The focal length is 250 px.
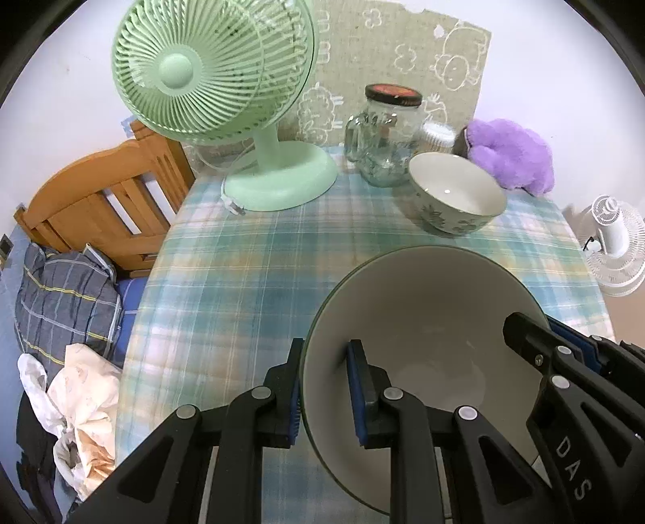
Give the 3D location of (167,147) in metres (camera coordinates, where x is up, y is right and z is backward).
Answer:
(0.245, -0.289, -0.335)

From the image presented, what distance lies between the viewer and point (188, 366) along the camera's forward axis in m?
0.203

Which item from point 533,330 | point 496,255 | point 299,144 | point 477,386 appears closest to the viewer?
point 533,330

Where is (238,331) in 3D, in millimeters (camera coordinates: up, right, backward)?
(-47, -83, -223)

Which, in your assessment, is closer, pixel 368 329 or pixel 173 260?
pixel 368 329

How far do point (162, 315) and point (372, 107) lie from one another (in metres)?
0.343

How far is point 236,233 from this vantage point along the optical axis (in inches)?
11.41

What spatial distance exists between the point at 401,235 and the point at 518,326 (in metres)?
0.201

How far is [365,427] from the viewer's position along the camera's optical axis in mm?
68

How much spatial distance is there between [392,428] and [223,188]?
0.374m

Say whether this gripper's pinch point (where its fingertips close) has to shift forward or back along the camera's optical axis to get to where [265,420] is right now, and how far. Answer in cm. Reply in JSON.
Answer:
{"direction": "back", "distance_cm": 6.3}

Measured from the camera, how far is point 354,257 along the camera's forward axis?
0.265 m

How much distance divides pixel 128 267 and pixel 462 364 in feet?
3.124

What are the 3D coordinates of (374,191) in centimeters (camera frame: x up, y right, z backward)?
(12.5, 6.9, -32.3)

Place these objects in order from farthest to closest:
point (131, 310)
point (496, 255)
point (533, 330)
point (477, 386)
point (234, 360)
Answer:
point (131, 310) > point (496, 255) > point (234, 360) > point (477, 386) > point (533, 330)

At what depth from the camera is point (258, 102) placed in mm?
165

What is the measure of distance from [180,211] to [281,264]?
0.205 m

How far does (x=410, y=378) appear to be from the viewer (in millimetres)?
145

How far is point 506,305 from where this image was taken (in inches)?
4.23

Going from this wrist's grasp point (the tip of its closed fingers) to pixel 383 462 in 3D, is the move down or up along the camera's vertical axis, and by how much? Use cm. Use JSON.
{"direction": "down", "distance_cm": 5.5}

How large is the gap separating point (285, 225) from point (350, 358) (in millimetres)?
225

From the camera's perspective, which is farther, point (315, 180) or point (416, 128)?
point (315, 180)

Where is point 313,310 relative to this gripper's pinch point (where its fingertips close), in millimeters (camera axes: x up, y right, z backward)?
(7, -11, -103)

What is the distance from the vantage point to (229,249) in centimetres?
27.7

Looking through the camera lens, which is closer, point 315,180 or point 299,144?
point 315,180

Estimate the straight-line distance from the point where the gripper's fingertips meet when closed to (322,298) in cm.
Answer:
11.1

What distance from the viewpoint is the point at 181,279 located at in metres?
0.256
